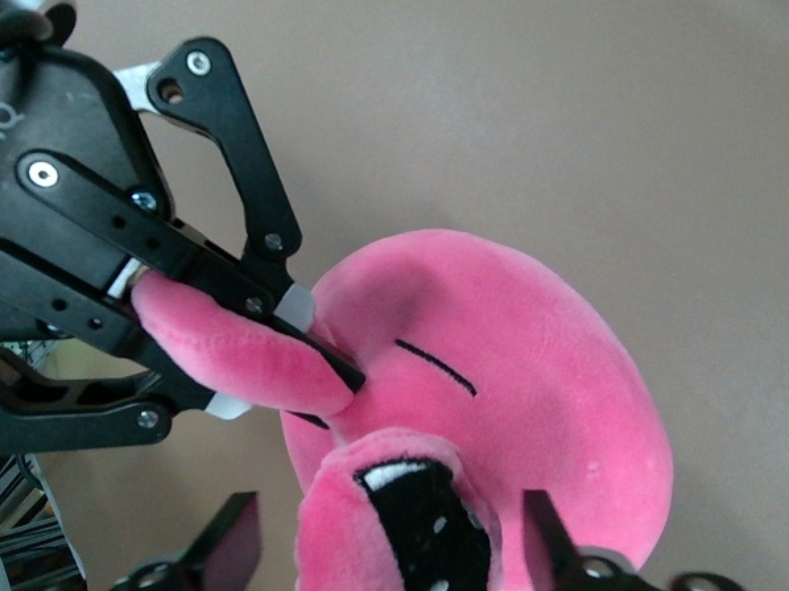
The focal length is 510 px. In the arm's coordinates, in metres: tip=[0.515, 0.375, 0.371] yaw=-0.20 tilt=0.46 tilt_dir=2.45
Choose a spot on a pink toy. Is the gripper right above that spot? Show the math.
Pink toy: at (502, 392)
Where the gripper would land: (390, 504)
Offset right in the picture ≈ 0.036 m
Offset up in the picture ≈ 0.036 m
Picture right, in the arm's axes = (cos(yaw), sin(yaw)) = (cos(-0.20), sin(-0.20)) = (0.980, -0.199)
Picture up, in the arm's axes = (-sin(yaw), cos(yaw)) = (0.199, 0.980)
Move = offset right × picture right + offset up × picture up = 0.036 × (0.980, -0.199) + 0.036 × (0.199, 0.980) = (0.042, 0.028) m
New position = tip + move = (0.515, 0.375) + (0.042, 0.028) = (0.557, 0.403) m
Distance to move = √(0.042² + 0.028²) = 0.050 m
Lined up (within 0.02 m)? 0.050 ≥ 0.02, so no
